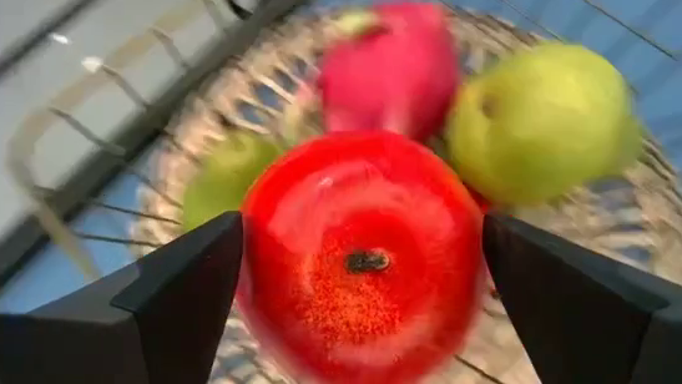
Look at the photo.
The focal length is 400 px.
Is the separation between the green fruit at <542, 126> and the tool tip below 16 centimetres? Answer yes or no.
Yes.
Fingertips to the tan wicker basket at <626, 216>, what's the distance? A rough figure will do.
About 25 centimetres.
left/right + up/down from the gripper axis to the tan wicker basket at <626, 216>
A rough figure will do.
Right by 19 centimetres, down by 7 centimetres.
